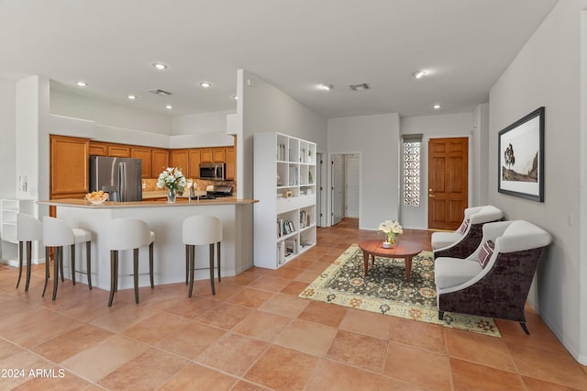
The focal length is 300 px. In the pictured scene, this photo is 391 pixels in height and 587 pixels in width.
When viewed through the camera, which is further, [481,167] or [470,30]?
[481,167]

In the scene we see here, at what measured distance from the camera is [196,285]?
3891 millimetres

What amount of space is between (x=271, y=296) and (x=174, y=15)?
10.4 ft

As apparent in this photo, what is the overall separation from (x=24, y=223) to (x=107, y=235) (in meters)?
1.33

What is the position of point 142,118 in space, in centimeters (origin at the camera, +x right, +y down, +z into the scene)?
(-362, -184, 721)

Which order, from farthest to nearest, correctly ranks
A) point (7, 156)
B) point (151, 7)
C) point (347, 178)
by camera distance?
point (347, 178), point (7, 156), point (151, 7)

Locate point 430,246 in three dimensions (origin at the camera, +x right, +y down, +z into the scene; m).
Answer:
(2.76, 1.03, 6.06)

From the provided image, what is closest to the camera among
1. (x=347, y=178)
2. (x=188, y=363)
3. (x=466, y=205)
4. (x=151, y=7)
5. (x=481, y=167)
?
(x=188, y=363)

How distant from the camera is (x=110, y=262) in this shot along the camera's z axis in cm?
354

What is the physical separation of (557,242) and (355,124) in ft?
19.3

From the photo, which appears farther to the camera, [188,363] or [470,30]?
[470,30]

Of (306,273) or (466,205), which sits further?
(466,205)

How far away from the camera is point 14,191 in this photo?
5.03m

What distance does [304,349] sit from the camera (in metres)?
2.45

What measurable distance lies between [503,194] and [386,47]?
268 centimetres

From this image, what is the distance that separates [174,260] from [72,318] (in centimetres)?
124

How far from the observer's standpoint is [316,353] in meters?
2.38

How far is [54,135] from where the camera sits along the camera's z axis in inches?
197

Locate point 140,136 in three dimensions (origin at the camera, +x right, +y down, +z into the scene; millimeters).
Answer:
(-3435, -1331, 6762)

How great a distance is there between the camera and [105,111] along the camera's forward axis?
6422 millimetres

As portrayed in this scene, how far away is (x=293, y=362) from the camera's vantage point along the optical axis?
2275mm

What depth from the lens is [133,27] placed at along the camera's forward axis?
3.21 metres

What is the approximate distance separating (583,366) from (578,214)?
3.68 feet
